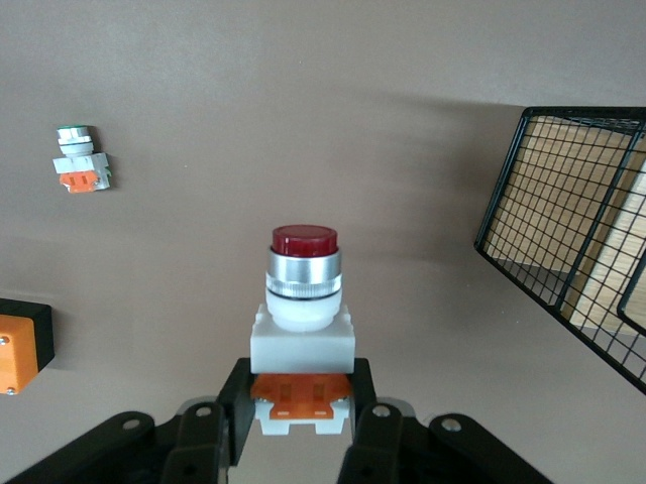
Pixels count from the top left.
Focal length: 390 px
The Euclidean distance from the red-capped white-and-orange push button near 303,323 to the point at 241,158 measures 29.6 cm.
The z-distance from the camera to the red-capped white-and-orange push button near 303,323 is 14.3 cm.
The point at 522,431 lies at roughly 53.9 cm from the camera.
